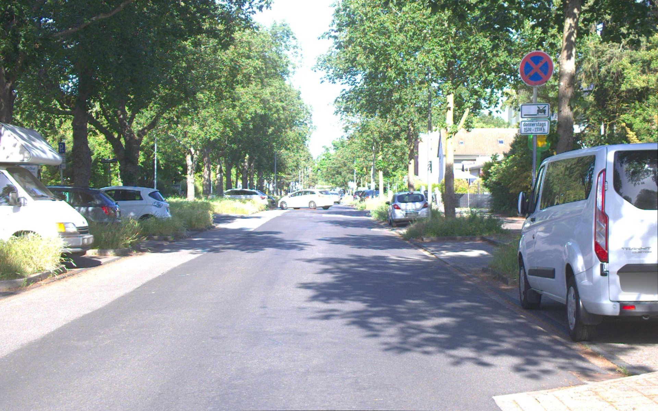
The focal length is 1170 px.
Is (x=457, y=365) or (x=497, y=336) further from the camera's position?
(x=497, y=336)

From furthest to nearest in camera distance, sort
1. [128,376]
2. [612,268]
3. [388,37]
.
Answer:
[388,37] → [612,268] → [128,376]

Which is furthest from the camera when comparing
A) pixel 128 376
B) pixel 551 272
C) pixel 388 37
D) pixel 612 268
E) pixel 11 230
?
pixel 388 37

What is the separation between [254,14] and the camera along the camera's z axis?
2772cm

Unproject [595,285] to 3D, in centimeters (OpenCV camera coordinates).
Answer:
(262, 81, 1145)

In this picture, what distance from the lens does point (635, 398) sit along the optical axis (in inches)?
342

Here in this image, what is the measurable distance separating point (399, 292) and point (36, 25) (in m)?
10.8

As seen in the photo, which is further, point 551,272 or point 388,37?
point 388,37

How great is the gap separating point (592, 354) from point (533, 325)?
2641mm

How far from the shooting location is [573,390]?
30.6ft

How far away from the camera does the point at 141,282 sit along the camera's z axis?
19066 millimetres

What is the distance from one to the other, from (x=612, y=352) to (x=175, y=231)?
2460 centimetres

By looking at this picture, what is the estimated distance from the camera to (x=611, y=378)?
10.3 meters

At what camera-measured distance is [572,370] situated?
1040 cm

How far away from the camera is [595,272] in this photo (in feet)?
37.7

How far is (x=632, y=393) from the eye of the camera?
8917 millimetres

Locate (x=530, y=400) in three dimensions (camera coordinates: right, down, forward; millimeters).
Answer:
(1534, 1492, 8834)

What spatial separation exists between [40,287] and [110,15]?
12297 millimetres

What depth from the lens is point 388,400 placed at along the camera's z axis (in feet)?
28.5

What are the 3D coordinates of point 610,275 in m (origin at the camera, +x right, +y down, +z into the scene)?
(2.70, 0.70, 11.17)

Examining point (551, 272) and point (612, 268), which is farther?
point (551, 272)

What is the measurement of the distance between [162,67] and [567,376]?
26984 mm

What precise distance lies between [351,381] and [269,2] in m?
18.4
